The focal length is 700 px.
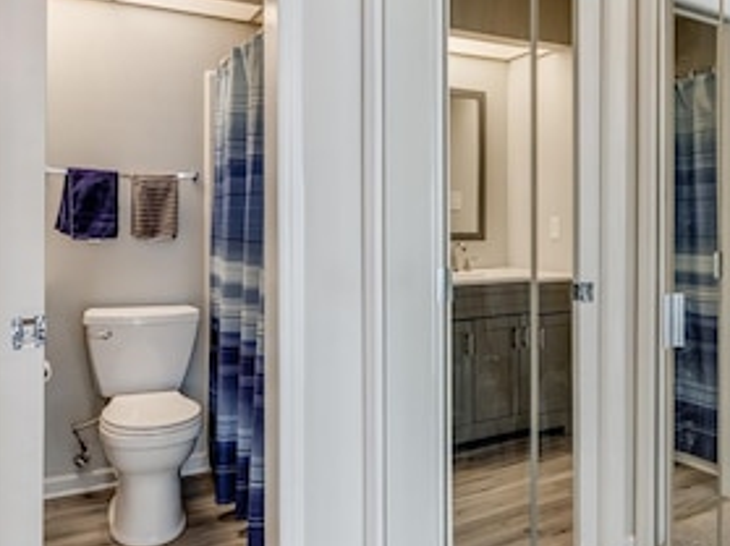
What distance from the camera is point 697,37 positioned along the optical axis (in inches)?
44.4

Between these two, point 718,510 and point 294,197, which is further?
point 294,197

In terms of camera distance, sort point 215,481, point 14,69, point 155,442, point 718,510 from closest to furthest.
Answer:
point 718,510, point 14,69, point 155,442, point 215,481

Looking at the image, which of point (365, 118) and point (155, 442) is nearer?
point (365, 118)

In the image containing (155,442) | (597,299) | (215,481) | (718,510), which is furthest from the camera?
(215,481)

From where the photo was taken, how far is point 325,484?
207 centimetres

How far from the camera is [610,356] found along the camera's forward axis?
1.40 m

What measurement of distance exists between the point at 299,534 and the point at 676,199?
142 centimetres

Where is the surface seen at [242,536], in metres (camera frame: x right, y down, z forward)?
(-0.49, 1.09, 3.02)

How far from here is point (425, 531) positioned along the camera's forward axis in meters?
2.00

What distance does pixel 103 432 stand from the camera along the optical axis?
2.89 m

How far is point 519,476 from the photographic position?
1.70 m

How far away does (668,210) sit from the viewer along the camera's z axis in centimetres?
119

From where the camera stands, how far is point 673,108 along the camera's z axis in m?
1.17

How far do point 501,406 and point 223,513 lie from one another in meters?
1.92

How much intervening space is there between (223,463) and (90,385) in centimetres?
83

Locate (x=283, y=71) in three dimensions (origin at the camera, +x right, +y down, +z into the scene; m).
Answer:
(-0.21, -0.57, 1.95)

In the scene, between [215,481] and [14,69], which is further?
[215,481]

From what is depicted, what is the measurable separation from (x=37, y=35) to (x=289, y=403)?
3.74ft

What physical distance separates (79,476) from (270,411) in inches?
74.7

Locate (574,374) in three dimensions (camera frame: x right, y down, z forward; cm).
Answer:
(48, 23, 152)

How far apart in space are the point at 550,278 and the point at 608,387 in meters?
0.28

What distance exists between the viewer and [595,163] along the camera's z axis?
1404 mm
